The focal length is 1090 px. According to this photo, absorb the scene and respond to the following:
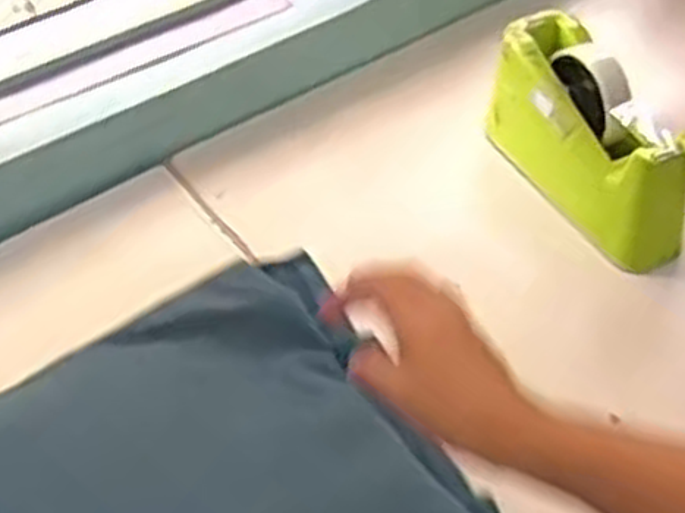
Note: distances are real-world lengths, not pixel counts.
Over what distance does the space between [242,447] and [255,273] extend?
160 mm

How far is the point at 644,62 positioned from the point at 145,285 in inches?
19.36

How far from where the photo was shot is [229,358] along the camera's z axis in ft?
2.383

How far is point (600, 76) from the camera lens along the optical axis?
782 millimetres

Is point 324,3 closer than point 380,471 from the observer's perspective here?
No

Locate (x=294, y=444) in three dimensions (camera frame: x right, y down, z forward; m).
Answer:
(-0.029, 0.115, 0.674)

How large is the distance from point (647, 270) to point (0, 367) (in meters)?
0.499

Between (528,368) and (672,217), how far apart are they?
158 mm

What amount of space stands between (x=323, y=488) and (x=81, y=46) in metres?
0.435

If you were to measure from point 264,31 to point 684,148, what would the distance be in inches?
14.22

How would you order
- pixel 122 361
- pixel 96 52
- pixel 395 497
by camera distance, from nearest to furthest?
pixel 395 497, pixel 122 361, pixel 96 52

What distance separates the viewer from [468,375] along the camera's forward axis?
51.0 cm

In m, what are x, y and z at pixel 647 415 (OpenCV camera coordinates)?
(0.229, 0.119, 0.804)

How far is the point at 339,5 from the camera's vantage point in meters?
0.924

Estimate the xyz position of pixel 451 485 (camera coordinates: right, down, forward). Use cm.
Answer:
(6.6, 13.8, 65.6)

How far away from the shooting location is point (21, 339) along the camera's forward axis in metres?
0.870

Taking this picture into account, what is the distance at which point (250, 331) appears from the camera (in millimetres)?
745

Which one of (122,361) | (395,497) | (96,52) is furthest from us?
(96,52)

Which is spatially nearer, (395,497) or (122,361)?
(395,497)

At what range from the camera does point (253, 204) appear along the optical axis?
867mm

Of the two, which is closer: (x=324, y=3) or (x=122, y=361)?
(x=122, y=361)

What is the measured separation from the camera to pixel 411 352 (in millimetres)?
526

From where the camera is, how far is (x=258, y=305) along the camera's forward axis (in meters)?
0.762
